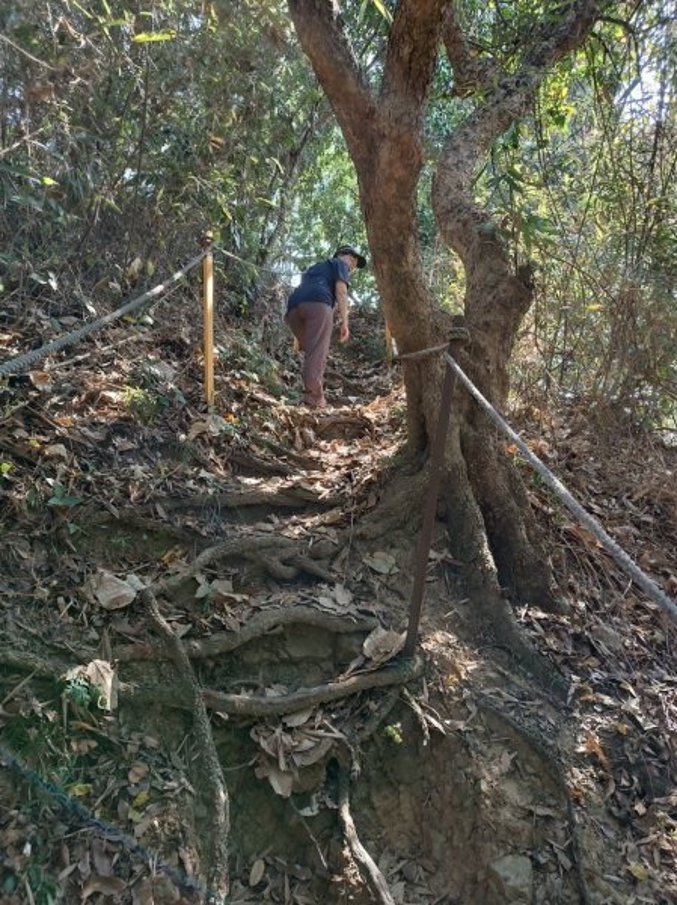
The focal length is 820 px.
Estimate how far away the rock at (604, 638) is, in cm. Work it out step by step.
Edges: (590, 625), (623, 648)
Actual span ~ 20.7 cm
Span in the image = sqrt((623 - 590)**2 + (648 - 625)**2) = 40 px
Distance from the camera = focal length * actual span / span in the image = 820 * 20.7 / 40 = 424.4 cm
